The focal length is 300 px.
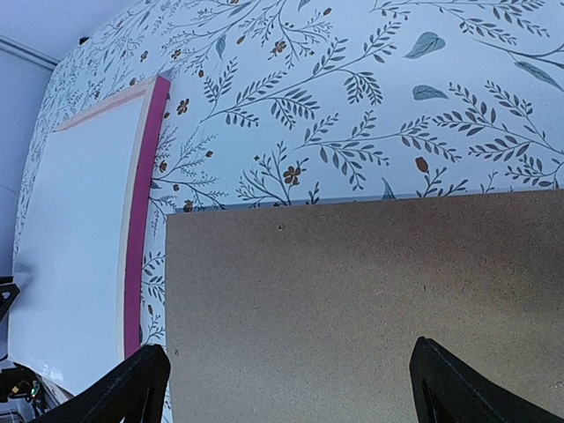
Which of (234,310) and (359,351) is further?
(234,310)

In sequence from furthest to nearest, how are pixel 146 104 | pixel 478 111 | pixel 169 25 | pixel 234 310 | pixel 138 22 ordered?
1. pixel 138 22
2. pixel 169 25
3. pixel 146 104
4. pixel 234 310
5. pixel 478 111

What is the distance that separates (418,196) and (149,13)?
17.25 inches

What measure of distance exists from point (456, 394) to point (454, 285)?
91 mm

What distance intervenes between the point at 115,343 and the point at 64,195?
24.8cm

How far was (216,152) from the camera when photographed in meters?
0.236

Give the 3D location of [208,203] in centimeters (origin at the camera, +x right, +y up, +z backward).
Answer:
(-6.0, 0.5, -23.3)

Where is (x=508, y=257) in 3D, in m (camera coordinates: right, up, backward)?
(0.122, -0.026, -0.130)

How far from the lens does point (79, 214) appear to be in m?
0.340

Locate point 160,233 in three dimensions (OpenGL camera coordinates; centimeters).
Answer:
(-11.1, -2.2, -25.5)

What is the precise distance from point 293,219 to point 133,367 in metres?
0.134

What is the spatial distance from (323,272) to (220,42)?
0.233 metres

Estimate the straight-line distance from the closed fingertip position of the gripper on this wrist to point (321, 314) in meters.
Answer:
0.085

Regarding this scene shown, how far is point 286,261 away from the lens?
19.0cm

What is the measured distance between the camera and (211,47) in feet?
0.865

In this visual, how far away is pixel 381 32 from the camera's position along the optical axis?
0.185 metres

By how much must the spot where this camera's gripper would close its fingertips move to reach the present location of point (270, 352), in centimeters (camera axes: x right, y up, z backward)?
(-1.0, -4.2, -9.2)

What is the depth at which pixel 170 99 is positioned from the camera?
0.912 feet

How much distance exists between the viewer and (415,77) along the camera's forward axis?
0.560 feet

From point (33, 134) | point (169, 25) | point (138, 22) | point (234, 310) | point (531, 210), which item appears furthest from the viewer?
point (33, 134)

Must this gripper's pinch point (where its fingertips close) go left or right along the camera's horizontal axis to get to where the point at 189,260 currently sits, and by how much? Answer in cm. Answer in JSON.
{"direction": "left", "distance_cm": 7.6}

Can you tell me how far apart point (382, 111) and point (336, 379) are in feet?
0.560

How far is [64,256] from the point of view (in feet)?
1.156

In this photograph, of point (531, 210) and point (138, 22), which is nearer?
point (531, 210)

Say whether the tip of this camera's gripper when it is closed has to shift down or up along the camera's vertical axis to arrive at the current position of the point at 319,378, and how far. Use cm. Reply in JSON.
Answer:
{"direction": "down", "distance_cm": 5.4}

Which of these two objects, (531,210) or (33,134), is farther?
(33,134)

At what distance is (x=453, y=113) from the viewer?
157 millimetres
